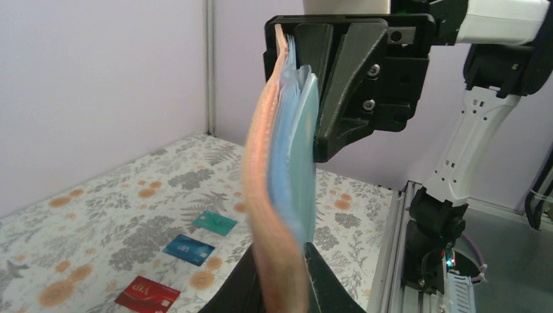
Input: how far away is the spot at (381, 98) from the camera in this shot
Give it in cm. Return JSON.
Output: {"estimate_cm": 17.9}
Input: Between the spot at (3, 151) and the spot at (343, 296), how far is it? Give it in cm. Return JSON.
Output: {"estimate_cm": 73.1}
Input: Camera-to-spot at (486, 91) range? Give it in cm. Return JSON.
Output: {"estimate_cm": 41.4}
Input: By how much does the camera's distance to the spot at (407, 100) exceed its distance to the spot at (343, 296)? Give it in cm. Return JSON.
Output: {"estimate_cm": 11.6}
